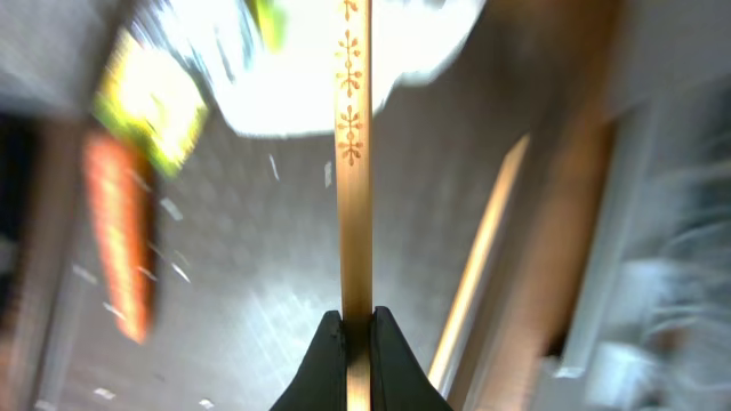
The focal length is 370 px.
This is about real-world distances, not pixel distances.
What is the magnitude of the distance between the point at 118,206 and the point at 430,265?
0.668 ft

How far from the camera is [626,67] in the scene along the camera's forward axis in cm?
21.8

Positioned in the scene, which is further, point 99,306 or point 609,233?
point 99,306

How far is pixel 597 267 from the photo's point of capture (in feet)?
0.720

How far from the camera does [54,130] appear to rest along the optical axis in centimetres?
26.7

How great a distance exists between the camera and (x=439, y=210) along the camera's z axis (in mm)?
236

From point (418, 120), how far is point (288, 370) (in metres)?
0.189

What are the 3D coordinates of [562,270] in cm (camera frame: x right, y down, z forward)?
(12.5, 4.2, 22.9)

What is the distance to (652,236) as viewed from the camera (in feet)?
0.700

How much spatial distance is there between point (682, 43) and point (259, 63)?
248mm

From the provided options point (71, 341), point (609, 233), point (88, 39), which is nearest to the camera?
point (609, 233)

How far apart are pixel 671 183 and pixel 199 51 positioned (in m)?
0.291

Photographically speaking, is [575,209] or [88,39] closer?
[575,209]

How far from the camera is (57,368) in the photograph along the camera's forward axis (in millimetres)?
273

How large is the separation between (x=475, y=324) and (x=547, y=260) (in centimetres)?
6.0

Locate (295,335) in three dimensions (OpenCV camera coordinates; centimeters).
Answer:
(-4.5, 8.9, 25.1)

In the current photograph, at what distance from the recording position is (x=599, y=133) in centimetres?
22.1

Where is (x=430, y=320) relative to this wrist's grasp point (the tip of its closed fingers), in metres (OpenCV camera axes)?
(0.044, 0.041, 0.145)

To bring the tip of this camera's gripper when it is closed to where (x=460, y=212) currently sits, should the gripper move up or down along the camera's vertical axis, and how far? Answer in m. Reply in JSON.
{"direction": "up", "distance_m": 0.029}

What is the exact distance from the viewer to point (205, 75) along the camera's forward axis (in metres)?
0.230

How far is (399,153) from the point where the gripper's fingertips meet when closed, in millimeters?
159

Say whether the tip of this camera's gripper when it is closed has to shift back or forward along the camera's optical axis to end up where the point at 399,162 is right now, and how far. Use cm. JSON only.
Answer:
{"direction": "forward", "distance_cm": 14.3}

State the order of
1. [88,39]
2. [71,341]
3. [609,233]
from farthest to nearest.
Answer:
[71,341]
[88,39]
[609,233]

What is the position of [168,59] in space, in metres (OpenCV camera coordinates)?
(-0.122, -0.090, 0.232)

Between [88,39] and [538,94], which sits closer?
[538,94]

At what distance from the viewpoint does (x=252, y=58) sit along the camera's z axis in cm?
22.9

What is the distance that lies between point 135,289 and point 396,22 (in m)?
0.239
